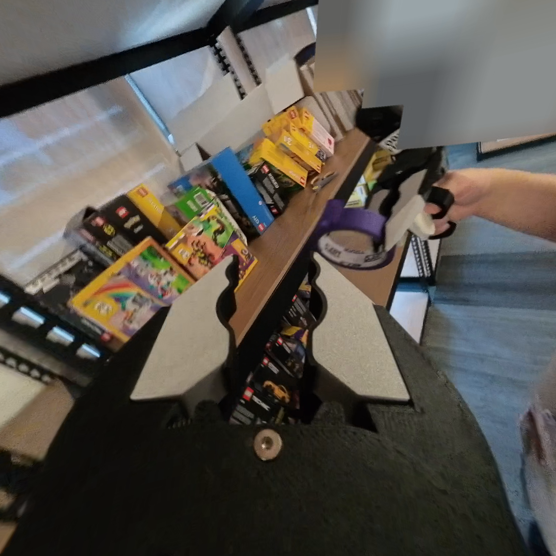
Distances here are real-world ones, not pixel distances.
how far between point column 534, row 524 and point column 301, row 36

230.3 centimeters

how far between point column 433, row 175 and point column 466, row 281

168.9 centimeters

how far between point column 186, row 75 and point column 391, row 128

109.6 centimeters

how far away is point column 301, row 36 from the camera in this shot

156.2 centimeters

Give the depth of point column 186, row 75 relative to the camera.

99.1 centimeters

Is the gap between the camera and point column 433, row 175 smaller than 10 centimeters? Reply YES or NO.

NO

